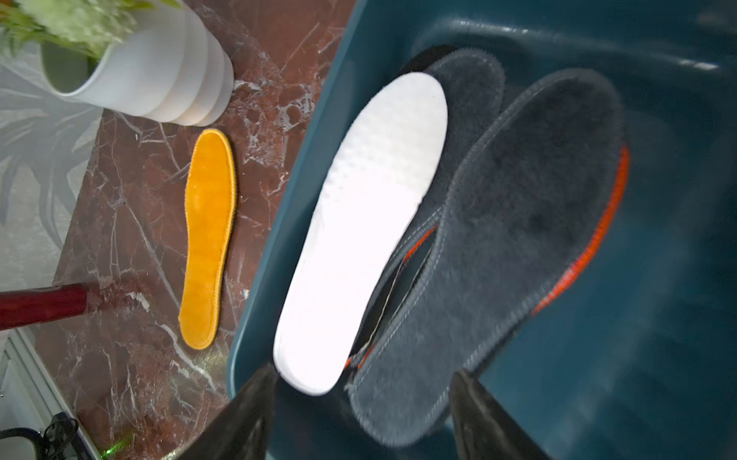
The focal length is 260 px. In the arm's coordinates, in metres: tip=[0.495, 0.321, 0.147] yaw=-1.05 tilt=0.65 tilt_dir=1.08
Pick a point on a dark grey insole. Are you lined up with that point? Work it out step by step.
Dark grey insole: at (518, 239)
Going straight down, the gripper lands at: (408, 321)
Offset right in the image: about 0.065 m
Offset up in the image: about 0.051 m
Image right, in the arm's axes = (cos(yaw), sin(yaw)) = (cos(-1.05), sin(-1.05)) = (0.498, -0.867)
Image up, in the arm's axes = (-sin(yaw), cos(yaw)) = (0.867, 0.498)
Move = offset right * image right + offset up * image up = 0.065 * (0.498, -0.867) + 0.051 * (0.867, 0.498) = (0.077, -0.031) m
New position = tip + move = (0.495, 0.321) + (0.077, -0.031) = (0.572, 0.290) m
Length of the move = sqrt(0.077^2 + (-0.031)^2) = 0.083 m
Lined up (within 0.02 m)? 0.083 >= 0.02, so no
